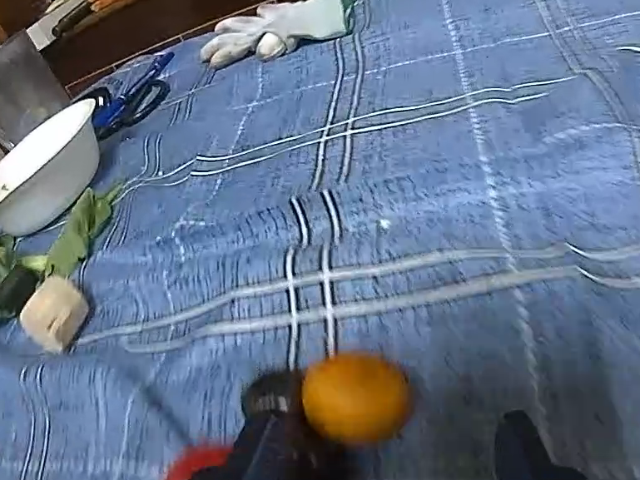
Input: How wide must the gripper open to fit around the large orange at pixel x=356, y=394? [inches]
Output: 1.3 inches
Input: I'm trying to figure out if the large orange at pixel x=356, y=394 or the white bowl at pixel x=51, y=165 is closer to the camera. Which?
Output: The large orange
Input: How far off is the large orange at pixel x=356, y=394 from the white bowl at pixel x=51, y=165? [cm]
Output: 31.6 centimeters
